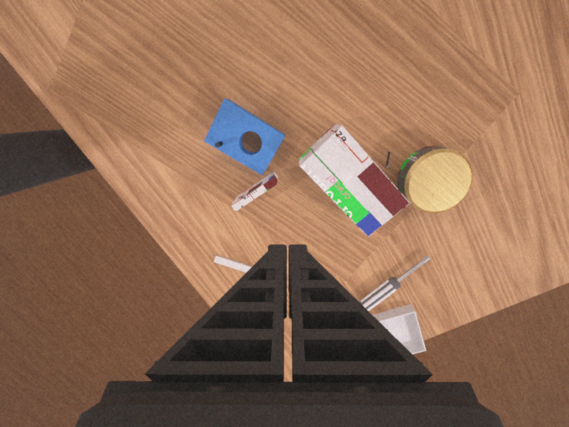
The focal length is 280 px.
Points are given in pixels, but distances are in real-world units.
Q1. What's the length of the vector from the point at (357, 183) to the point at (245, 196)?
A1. About 0.140 m

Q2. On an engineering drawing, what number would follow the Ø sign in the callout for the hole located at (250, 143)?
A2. About 0.029 m

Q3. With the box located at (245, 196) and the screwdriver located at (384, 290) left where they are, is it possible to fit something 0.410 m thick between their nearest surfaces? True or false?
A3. False

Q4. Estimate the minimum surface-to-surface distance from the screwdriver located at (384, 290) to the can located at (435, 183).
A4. About 0.076 m

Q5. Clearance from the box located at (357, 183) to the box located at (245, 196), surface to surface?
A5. About 0.037 m

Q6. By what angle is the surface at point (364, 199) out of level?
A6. About 0°

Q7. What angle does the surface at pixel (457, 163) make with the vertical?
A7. About 90°

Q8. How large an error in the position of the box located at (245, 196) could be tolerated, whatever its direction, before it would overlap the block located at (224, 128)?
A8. About 0.007 m

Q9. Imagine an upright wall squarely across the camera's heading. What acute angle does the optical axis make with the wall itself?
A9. About 20°

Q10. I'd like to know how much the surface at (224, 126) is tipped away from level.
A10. About 0°

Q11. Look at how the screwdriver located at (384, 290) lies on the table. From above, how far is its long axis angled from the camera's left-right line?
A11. About 46°

